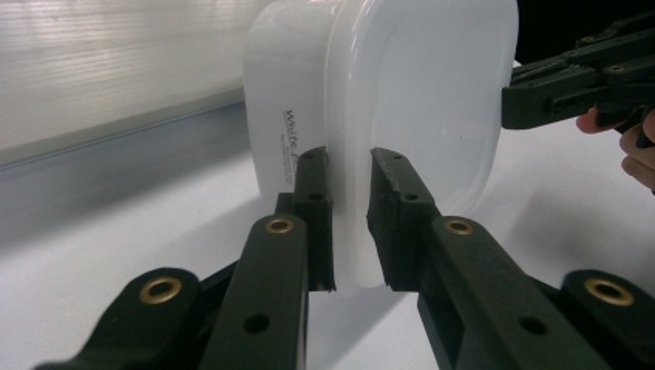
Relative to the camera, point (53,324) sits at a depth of 13.1cm.
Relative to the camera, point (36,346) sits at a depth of 12.5cm.
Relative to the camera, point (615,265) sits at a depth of 27.0cm.
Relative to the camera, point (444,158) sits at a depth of 16.9cm.
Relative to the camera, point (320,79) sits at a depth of 11.4cm.
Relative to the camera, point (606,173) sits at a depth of 36.4cm.
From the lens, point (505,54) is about 15.8cm away.
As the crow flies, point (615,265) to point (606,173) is 14.2cm.
